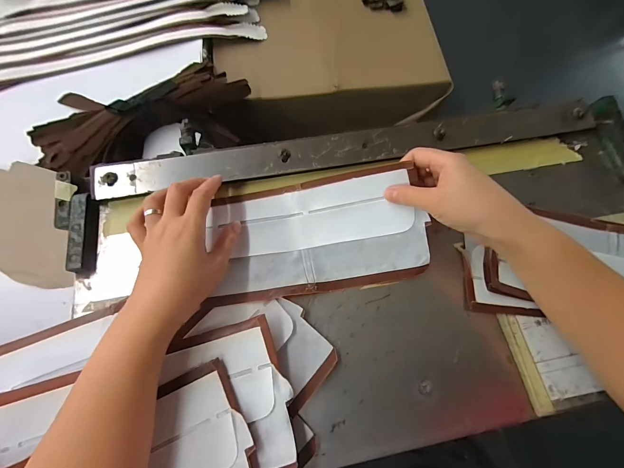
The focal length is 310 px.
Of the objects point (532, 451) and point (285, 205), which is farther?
point (532, 451)

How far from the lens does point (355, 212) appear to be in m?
0.313

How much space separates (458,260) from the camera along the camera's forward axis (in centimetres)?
32.0

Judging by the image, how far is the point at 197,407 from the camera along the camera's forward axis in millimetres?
250

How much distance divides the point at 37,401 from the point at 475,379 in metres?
0.379

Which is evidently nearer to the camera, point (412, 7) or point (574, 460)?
point (574, 460)

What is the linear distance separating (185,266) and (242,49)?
0.498 m

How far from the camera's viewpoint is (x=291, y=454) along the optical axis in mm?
238

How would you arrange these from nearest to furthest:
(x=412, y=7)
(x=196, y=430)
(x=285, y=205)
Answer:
(x=196, y=430) → (x=285, y=205) → (x=412, y=7)

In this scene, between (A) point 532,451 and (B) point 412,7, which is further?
(B) point 412,7

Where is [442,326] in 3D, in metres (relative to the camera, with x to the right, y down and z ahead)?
(0.126, 0.089, 0.295)

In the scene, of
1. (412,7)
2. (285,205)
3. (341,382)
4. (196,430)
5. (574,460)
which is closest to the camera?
(196,430)

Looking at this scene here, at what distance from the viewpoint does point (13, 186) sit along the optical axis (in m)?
0.464

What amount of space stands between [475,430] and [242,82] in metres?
0.560

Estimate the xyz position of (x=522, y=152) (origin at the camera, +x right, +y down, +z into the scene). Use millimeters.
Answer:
(254, -98, 371)

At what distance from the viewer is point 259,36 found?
595 millimetres

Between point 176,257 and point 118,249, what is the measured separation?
11.8 centimetres

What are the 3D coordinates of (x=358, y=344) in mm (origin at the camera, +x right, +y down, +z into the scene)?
(44, 104, 289)

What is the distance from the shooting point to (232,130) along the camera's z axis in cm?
60.3

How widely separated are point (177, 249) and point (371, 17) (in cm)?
62.5

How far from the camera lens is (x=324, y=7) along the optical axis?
624 mm

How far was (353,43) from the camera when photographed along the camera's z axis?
0.589m

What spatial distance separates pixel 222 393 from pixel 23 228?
1.414ft
